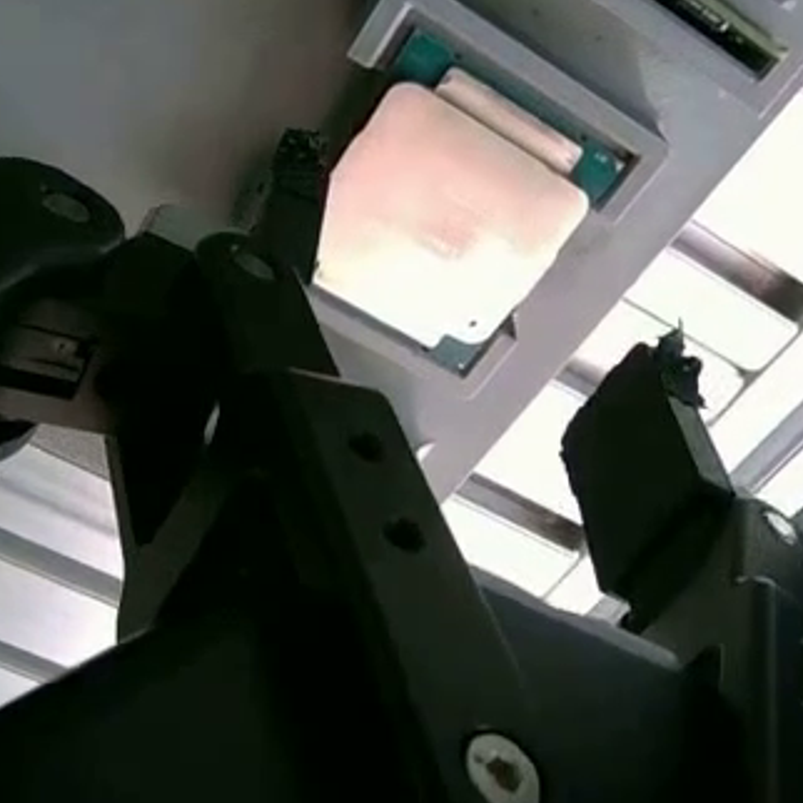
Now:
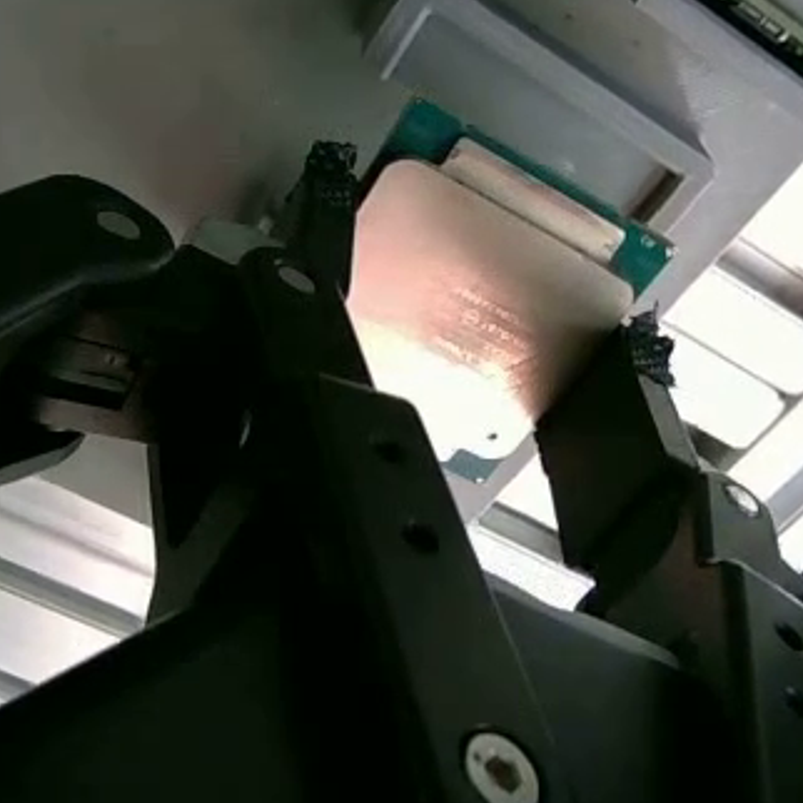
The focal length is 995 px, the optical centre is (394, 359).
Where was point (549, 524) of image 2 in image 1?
[525, 494]
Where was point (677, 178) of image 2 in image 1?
[635, 158]
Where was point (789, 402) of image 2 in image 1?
[747, 378]
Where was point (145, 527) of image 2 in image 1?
hidden
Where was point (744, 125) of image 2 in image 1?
[696, 114]
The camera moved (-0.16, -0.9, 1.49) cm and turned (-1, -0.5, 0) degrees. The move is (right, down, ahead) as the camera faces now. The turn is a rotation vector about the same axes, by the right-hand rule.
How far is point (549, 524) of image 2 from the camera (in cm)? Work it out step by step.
Same point in image 1: (525, 494)
Lens distortion: small
Without the rotation = (525, 494) rotated by (1, 0.5, 0) degrees = (534, 477)
Disparity in y = 477 - 524 = -47 px
Pixels from centre = 477 - 359 = 118 px
Depth = (focal length * move down - pixels from centre * move ahead) / disparity = (995 * (-0.9) - 118 * 1.49) / (-47) = (-895.5 - 175.82) / (-47) = -1071.32 / (-47) = 22.8 cm
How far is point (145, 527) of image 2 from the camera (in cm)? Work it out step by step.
Same point in image 1: hidden, so can't triangulate
Estimated depth ~ 23.0 cm
